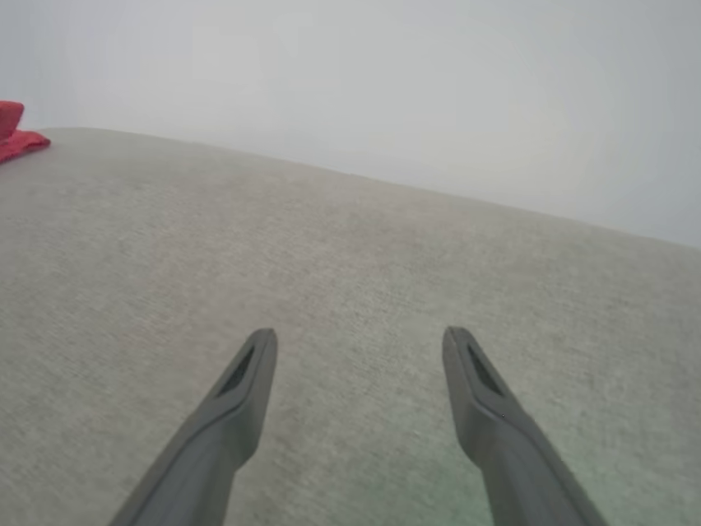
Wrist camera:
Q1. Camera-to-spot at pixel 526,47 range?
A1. 358 mm

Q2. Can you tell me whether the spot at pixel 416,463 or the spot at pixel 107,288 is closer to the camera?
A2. the spot at pixel 416,463

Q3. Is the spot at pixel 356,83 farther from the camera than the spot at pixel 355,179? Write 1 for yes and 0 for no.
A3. 1

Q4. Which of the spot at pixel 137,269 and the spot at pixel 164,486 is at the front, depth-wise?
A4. the spot at pixel 164,486

